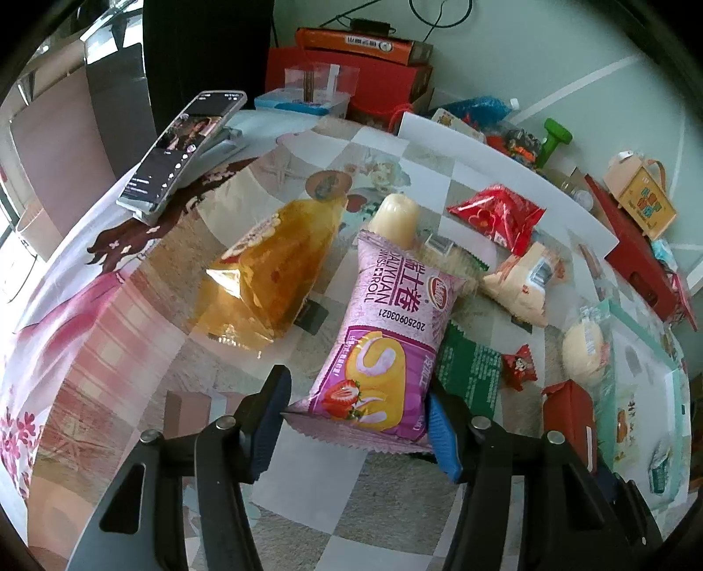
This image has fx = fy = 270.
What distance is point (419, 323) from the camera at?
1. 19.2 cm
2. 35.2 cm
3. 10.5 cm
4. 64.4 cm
3.
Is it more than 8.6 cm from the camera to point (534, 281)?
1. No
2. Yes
2.
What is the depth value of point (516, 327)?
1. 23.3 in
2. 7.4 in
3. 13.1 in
2.
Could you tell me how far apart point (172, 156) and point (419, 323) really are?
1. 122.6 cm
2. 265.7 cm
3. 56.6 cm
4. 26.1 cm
4.
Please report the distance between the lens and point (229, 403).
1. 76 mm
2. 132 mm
2.
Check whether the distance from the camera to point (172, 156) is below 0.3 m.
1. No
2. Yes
2.
